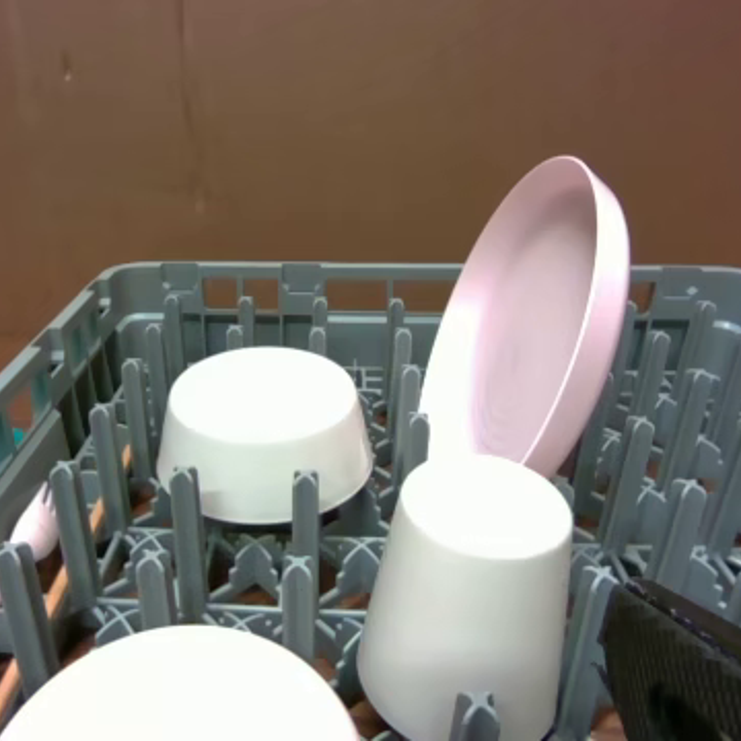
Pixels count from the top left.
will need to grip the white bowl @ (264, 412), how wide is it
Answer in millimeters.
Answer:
about 102 millimeters
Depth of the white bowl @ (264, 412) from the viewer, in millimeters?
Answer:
about 325 millimeters
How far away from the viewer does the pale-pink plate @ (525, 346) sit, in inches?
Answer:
about 13.5 inches
